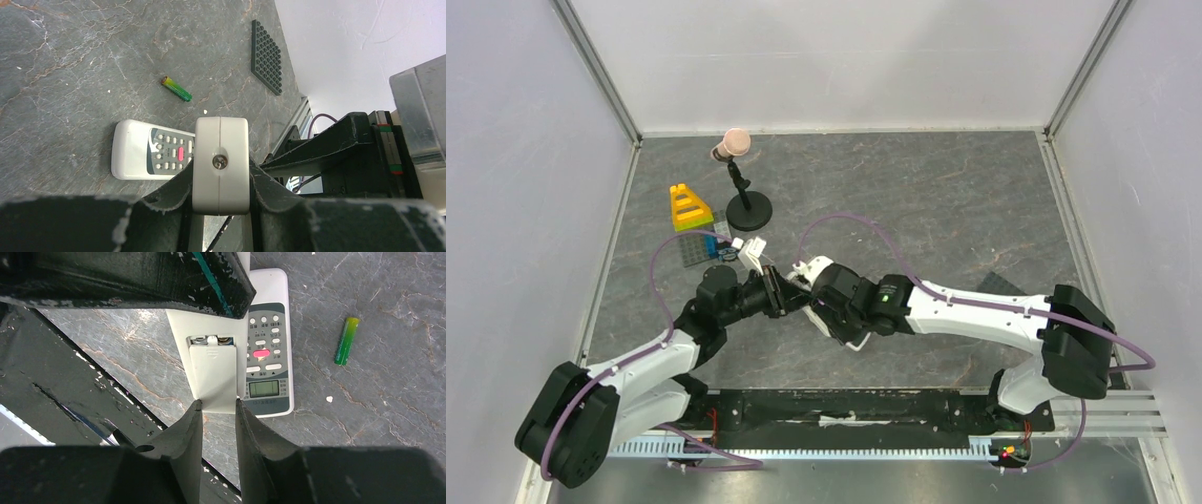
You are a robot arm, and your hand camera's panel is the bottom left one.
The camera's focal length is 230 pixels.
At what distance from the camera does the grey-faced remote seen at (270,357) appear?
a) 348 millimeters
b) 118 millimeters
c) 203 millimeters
c
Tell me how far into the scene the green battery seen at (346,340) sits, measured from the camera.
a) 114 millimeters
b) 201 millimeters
b
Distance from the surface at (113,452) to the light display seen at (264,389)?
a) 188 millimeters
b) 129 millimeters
a
